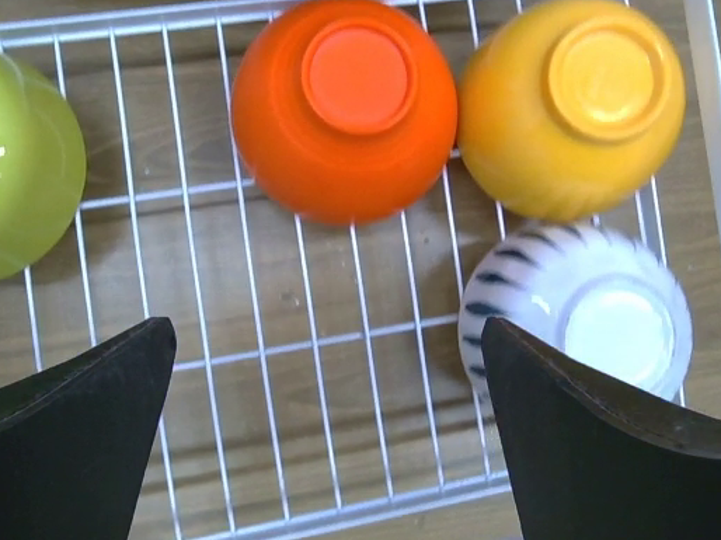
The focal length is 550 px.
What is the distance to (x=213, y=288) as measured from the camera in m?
0.311

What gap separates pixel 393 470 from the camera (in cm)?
32.4

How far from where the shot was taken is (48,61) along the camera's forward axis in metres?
0.299

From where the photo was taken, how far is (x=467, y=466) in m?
0.331

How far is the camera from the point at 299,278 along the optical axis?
318mm

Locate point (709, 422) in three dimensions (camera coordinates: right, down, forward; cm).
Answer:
(5.1, 2.2, 8.0)

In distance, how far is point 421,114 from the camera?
237 millimetres

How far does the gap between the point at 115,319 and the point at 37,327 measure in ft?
0.135

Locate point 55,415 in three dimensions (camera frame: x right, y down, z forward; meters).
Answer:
(-0.051, 0.024, 0.091)

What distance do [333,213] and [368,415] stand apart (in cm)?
12.9

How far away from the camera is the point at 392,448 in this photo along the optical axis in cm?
32.4

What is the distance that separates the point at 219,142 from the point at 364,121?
0.123 metres

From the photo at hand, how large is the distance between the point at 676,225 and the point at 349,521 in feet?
0.899

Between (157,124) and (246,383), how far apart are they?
0.156 m

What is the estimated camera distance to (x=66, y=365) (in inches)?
4.27

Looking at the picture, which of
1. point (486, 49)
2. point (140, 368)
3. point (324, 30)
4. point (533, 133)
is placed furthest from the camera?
point (486, 49)

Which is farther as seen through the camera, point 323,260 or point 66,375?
point 323,260

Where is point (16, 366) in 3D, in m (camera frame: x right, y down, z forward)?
(-0.189, 0.053, 0.295)

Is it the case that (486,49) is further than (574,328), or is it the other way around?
(486,49)

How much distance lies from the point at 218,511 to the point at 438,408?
13.9 cm

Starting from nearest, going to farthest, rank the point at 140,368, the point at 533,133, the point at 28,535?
the point at 28,535 < the point at 140,368 < the point at 533,133

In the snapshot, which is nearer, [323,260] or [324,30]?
[324,30]

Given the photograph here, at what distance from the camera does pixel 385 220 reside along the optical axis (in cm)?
32.6
